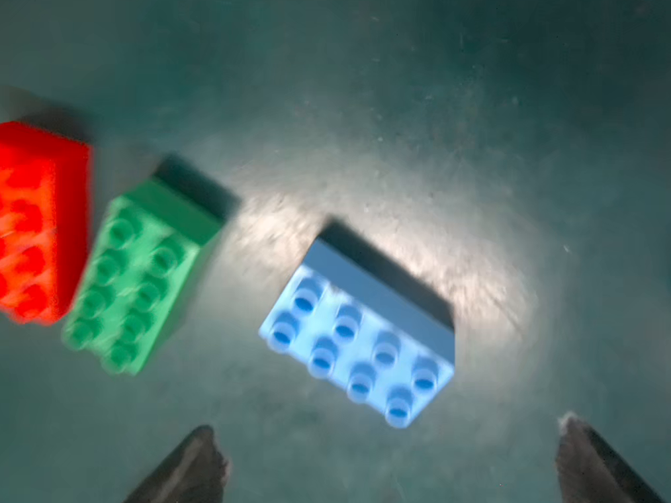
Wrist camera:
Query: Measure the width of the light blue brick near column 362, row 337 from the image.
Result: Measured across, the light blue brick near column 362, row 337 comes to 39 millimetres.
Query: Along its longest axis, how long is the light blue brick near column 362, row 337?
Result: The real-world length of the light blue brick near column 362, row 337 comes to approximately 62 millimetres.
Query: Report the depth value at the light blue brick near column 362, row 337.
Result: From the viewpoint of this photo, the light blue brick near column 362, row 337 is 153 millimetres away.
